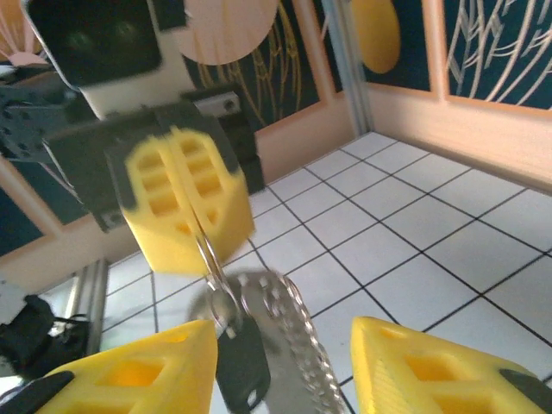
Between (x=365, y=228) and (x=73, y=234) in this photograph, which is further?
(x=73, y=234)

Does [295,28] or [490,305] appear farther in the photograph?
[295,28]

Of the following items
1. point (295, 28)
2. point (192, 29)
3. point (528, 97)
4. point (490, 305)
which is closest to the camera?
point (490, 305)

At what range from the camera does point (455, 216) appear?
1.700ft

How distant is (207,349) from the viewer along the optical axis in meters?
0.085

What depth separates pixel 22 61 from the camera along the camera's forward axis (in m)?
0.601

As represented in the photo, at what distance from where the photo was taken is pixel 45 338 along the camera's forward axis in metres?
0.491

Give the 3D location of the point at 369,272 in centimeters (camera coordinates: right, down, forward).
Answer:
(13.4, 8.9, 48.7)

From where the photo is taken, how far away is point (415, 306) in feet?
1.374

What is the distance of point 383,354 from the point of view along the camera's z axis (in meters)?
0.069

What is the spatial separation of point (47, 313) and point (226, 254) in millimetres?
493

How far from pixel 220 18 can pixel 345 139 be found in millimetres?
417

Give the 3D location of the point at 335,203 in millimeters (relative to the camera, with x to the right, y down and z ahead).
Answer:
(115, -13, 653)

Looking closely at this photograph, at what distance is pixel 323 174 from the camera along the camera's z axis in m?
0.760

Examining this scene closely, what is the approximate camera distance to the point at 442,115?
641 mm

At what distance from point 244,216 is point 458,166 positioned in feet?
1.940

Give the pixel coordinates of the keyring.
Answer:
(207,252)

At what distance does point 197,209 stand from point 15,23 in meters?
0.693
